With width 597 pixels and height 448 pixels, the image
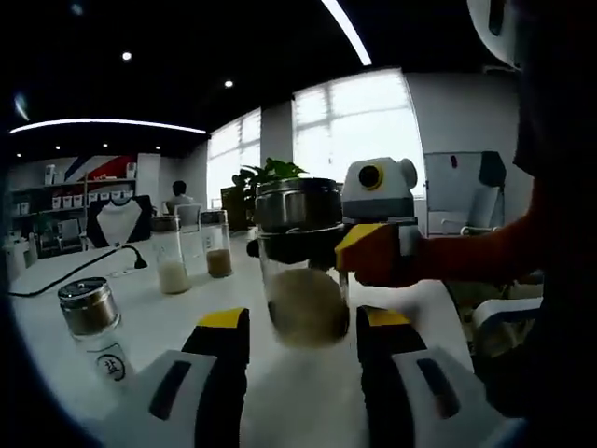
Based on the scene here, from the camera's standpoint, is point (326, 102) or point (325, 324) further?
point (326, 102)

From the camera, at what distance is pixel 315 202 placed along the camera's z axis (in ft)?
0.286

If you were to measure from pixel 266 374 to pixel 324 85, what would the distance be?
315.3 cm

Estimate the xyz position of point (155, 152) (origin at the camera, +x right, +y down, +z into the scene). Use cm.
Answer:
(-390.3, -184.9, 378.1)

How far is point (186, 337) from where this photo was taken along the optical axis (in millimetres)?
151

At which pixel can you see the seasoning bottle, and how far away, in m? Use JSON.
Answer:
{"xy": [302, 280], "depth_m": 0.082}

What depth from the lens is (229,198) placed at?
1023mm

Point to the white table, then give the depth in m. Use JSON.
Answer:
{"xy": [176, 313], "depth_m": 0.195}

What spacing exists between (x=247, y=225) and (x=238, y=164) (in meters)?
2.726

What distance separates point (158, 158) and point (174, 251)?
542.3 centimetres

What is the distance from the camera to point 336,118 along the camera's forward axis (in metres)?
2.380

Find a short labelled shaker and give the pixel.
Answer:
(93, 322)

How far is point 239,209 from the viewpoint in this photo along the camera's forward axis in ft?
3.350

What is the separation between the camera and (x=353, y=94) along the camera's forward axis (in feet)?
7.257

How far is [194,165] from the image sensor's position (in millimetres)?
4142

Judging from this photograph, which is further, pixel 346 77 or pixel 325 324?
pixel 346 77

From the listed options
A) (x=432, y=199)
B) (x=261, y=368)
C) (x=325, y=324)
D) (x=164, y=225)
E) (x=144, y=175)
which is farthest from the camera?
(x=144, y=175)

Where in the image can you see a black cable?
[75,271]

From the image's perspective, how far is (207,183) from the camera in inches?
154.74

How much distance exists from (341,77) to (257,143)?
5.789ft

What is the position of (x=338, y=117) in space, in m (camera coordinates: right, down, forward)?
(0.444, -1.442, 2.369)
